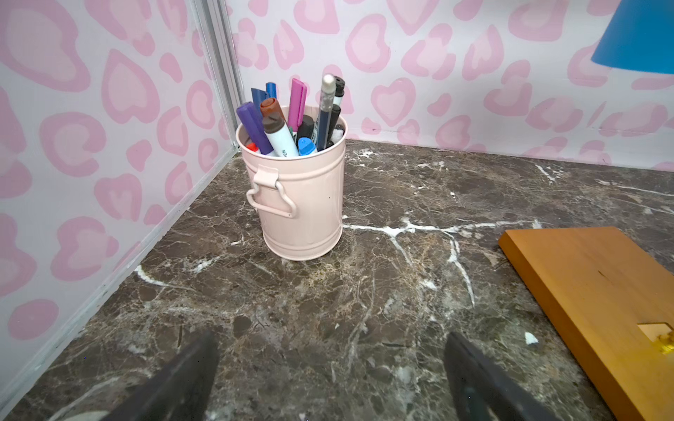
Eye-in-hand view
Input: How far is pixel (53, 150) from where the picture was taken?
[1] 0.220 metres [2] 0.156 metres [3] 0.077 metres [4] 0.110 metres
Output: [1] 0.220 metres
Input: How far are pixel (564, 134) and pixel (587, 249) from each other?
[1] 0.260 metres [2] 0.135 metres [3] 0.070 metres
Output: [1] 0.260 metres
Input: farther from camera: pixel (587, 249) than pixel (375, 65)?
[1] No [2] Yes
Output: [1] No
Input: how far apart pixel (366, 21) and pixel (375, 65)
[1] 0.089 metres [2] 0.057 metres
Output: [2] 0.057 metres
Input: Any idea how far pixel (53, 150) is from pixel (497, 227)?
[1] 0.464 metres [2] 0.818 metres
Output: [1] 0.464 metres
Input: What distance separates pixel (366, 21) from the camera?
[1] 0.168 metres [2] 0.346 metres
Output: [2] 0.346 metres
Input: For pixel (497, 227) and pixel (564, 134), whose distance to the camera is larger?
[1] pixel (497, 227) [2] pixel (564, 134)
Output: [2] pixel (564, 134)
